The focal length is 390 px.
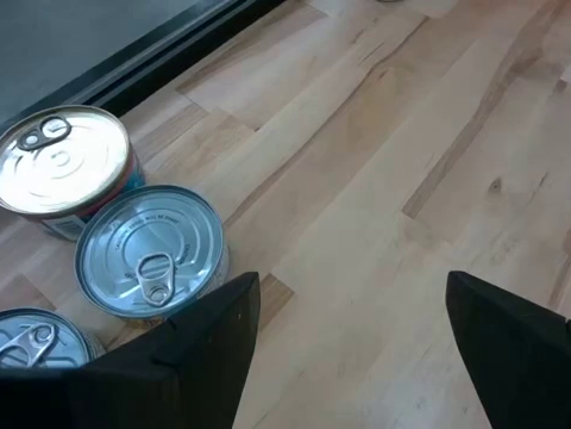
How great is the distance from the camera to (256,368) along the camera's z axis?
23.0 centimetres

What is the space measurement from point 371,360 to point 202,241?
4.91 inches

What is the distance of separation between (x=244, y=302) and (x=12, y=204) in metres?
0.216

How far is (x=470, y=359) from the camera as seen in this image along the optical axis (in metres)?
0.088

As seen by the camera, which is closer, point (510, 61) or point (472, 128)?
point (472, 128)

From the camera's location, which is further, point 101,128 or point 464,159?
point 464,159

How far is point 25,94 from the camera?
0.341 meters

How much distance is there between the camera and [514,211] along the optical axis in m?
0.275

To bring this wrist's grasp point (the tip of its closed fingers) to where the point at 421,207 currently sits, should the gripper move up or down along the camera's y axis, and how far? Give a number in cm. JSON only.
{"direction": "up", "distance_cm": 2.5}

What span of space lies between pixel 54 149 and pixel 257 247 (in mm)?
147

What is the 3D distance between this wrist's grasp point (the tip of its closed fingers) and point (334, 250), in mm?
157

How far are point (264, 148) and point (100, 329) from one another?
0.556 ft

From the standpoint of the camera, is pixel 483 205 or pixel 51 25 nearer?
pixel 483 205

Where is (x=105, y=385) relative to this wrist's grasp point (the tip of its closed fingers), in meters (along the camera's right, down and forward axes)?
(-0.040, -0.001, -0.064)

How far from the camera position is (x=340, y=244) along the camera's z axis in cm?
26.7

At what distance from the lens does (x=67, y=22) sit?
386mm

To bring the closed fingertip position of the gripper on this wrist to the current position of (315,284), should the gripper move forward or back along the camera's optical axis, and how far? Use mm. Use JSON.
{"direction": "forward", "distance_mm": 146}

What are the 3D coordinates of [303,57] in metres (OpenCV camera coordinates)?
(0.018, -0.147, 0.361)

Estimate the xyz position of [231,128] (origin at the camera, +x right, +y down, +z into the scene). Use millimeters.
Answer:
(-43, -71, 321)

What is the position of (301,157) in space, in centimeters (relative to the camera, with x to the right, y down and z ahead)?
(1.3, -4.4, 30.5)

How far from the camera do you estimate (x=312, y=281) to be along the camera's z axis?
25.5 cm

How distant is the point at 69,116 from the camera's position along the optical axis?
0.906ft

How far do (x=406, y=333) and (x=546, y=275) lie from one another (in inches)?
4.36

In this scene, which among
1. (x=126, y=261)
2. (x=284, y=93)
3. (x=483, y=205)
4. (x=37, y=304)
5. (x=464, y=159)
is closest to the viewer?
(x=126, y=261)

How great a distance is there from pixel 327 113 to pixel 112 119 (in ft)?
0.537

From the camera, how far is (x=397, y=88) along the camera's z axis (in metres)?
0.339

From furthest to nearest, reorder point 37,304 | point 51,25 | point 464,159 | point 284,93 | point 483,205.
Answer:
point 51,25, point 284,93, point 464,159, point 483,205, point 37,304
